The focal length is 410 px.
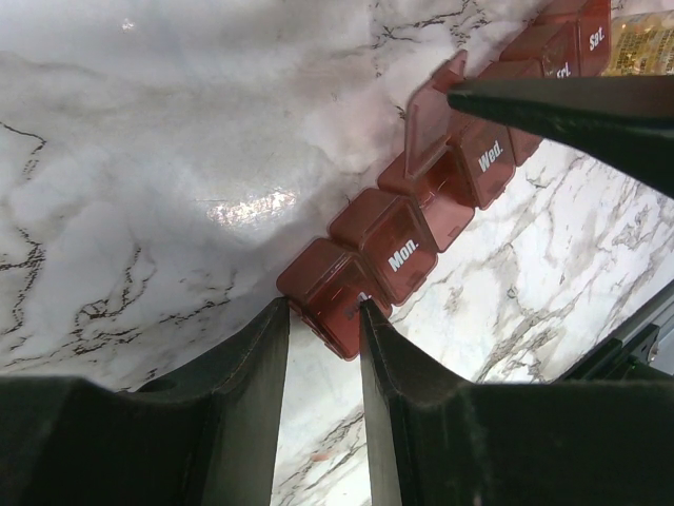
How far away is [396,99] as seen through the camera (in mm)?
160

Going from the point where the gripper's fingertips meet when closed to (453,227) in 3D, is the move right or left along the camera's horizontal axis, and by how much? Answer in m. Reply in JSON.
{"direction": "right", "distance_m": 0.053}

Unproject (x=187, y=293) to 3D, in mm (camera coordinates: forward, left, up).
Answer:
(133, 49, -11)

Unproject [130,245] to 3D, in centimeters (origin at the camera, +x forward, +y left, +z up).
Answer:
(11.8, 6.0, 0.4)

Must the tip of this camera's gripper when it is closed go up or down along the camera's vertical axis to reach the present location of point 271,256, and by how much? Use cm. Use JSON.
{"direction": "up", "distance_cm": 1.9}

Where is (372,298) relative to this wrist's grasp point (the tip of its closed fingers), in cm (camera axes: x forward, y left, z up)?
(0.1, -1.8, 0.4)

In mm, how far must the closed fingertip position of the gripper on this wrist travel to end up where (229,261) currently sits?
37

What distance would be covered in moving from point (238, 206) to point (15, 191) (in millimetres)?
58

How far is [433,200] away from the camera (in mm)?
162

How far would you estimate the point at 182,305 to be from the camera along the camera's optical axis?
133mm

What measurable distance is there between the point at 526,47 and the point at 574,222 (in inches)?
6.13

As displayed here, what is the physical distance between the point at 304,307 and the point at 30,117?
0.09 metres

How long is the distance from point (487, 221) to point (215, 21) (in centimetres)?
16.5

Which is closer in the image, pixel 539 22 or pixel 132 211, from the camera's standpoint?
pixel 132 211

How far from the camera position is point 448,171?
16.4 cm

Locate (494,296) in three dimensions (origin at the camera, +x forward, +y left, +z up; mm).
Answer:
(252, -95, -24)

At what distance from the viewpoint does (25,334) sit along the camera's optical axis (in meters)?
0.11

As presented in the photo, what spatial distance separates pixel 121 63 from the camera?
104 mm

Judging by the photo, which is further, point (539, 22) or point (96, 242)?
point (539, 22)

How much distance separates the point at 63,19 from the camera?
0.10 m

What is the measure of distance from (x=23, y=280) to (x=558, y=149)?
26.5 cm

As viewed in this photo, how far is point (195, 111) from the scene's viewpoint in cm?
11.8

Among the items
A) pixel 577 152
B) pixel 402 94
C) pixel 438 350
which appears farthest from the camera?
pixel 577 152

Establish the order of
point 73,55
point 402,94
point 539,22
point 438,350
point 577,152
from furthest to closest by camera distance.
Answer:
point 577,152
point 438,350
point 539,22
point 402,94
point 73,55

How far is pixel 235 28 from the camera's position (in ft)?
0.39

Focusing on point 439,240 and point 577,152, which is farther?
point 577,152

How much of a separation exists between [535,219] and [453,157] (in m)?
0.12
